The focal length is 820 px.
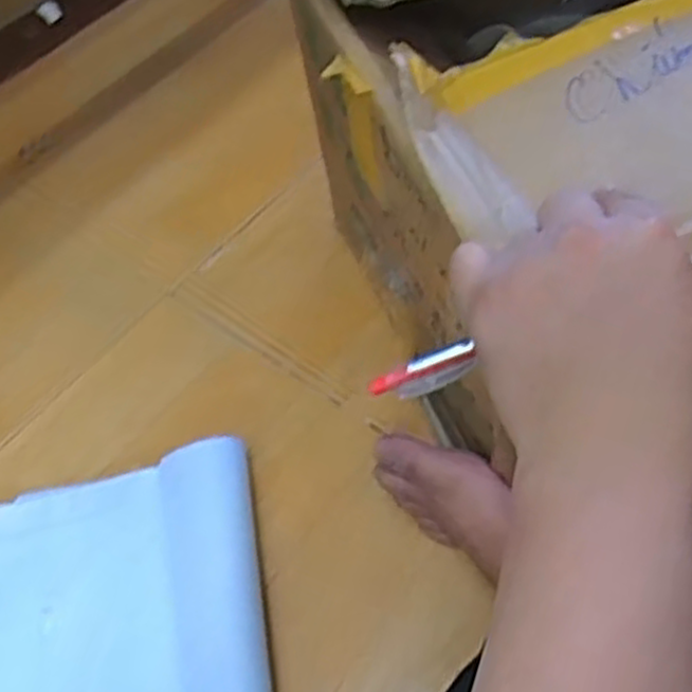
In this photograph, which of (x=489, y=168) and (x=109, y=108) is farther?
(x=109, y=108)

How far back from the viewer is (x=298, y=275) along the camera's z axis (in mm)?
722

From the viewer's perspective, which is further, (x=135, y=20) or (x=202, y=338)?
(x=135, y=20)

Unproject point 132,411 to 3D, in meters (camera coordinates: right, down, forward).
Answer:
(-0.163, 0.046, 0.679)

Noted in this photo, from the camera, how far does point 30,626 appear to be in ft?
1.930

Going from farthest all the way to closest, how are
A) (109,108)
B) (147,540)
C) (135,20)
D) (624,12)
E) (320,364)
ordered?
(135,20) > (109,108) > (320,364) > (147,540) > (624,12)

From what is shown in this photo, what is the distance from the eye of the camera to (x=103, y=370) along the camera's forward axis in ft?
2.342

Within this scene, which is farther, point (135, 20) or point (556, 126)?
point (135, 20)

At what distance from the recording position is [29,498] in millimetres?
629

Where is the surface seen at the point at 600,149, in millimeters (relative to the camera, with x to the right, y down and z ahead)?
(121, -94, 371)

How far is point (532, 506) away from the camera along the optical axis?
26.6 centimetres

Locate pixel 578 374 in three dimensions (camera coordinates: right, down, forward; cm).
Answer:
(7.9, 0.9, 27.4)

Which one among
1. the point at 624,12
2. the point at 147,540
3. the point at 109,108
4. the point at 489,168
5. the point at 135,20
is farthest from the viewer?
the point at 135,20

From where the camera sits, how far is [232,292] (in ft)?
2.379

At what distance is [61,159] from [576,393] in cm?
68.5

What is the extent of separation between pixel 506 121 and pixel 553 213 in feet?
0.356

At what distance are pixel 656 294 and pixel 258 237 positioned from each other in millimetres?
524

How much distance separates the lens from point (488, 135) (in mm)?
389

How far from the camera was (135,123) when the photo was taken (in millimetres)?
840

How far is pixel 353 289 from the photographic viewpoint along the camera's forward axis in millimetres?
703

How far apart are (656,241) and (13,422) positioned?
1.878 ft

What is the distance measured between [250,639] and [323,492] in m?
0.108

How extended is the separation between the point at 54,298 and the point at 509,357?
1.771 ft
